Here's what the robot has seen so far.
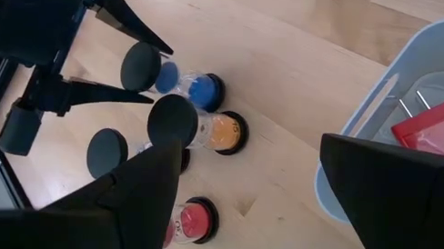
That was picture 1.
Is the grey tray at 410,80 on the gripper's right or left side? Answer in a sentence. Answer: From the hand's current position, the grey tray at 410,80 is to the right.
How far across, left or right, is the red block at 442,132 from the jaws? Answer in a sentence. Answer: To be in line with the red block at 442,132, the fingertips should slide 134 mm right.
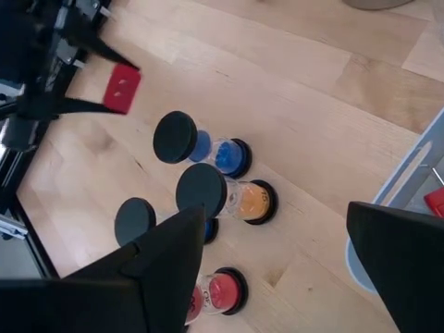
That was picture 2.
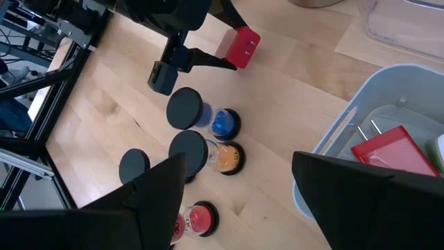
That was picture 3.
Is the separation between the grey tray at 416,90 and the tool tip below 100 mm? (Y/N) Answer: N
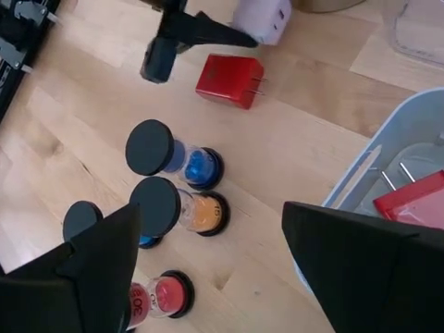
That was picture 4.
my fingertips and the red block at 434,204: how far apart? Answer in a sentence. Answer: Measured at the fingertips, my distance to the red block at 434,204 is 170 mm.
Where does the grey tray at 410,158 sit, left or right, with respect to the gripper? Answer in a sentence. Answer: To reach the grey tray at 410,158, the hand has to go right.
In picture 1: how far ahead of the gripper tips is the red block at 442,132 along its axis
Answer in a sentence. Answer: The red block at 442,132 lies ahead of the gripper tips, along the gripper axis, by 81 mm.
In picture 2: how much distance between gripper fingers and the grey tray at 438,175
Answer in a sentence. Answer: From the end effector fingertips to the grey tray at 438,175 it is 185 mm.
